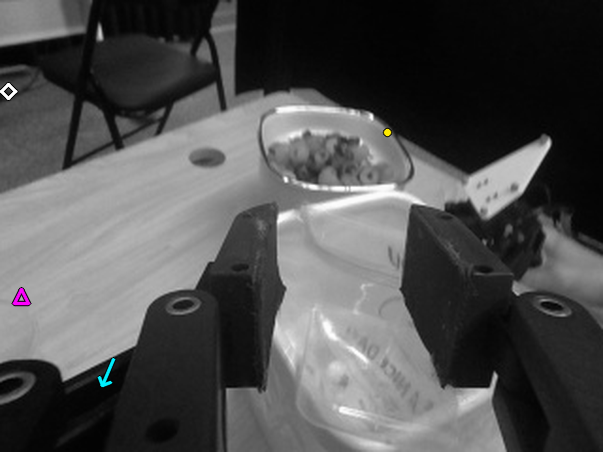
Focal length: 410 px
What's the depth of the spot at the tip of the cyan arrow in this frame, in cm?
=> Around 6.3 cm
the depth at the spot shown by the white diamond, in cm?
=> Around 179.3 cm
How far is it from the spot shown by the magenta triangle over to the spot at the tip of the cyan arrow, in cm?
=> Around 38.9 cm
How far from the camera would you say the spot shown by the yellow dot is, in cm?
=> Around 42.6 cm
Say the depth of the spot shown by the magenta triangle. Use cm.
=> Around 37.6 cm
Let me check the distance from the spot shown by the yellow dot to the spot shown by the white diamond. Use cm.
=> Around 199.9 cm
